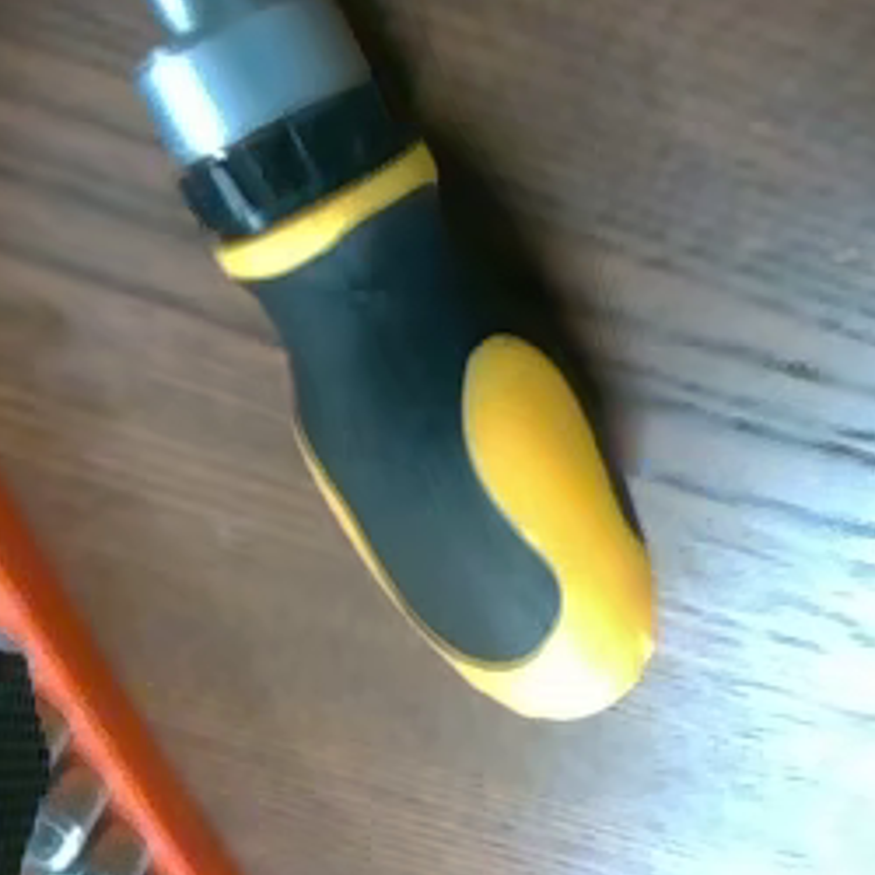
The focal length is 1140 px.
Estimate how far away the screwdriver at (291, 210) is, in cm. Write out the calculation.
True size ≈ 2.3 cm
Edges: (216, 256), (414, 137)
Size in the image = √((414 − 216)² + (256 − 137)²) = 231 px
Depth = focal length × true size ÷ size in the image = 1140 × 2.3 ÷ 231 = 11.4 cm
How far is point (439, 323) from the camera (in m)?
0.12
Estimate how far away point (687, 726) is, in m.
0.17
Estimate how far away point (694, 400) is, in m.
0.14
